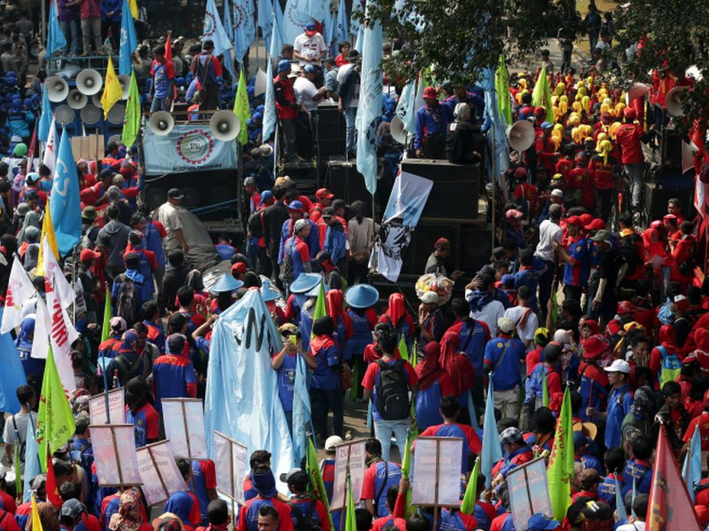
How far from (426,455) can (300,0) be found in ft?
70.1

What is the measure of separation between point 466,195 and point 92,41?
1518 cm

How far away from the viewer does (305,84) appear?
22.6 metres

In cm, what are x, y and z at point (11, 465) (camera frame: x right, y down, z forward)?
(-312, 182, 1458)

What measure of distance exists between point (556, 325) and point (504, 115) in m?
5.39

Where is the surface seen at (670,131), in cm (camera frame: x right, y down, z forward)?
(401, -171, 2036)

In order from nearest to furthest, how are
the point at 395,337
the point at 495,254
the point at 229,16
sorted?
the point at 395,337 < the point at 495,254 < the point at 229,16

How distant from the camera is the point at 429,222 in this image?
18457 mm

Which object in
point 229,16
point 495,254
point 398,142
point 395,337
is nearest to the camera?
point 395,337

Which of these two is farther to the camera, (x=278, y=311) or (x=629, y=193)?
(x=629, y=193)

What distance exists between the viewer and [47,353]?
14183 mm

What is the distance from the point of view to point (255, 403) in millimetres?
13696

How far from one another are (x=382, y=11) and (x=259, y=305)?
187 inches

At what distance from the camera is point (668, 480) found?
8.70 metres

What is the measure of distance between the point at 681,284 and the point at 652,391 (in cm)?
389

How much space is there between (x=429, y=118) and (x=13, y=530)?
9.19m

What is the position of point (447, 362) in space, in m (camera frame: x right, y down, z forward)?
(0.82, 0.85, 14.04)

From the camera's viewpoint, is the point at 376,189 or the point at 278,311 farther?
the point at 376,189

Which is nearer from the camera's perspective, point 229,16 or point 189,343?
point 189,343

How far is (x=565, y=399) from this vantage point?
1146 centimetres

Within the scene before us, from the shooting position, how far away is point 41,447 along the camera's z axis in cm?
1219

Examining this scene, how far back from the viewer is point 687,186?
2058cm

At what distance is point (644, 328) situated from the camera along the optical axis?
15043 mm
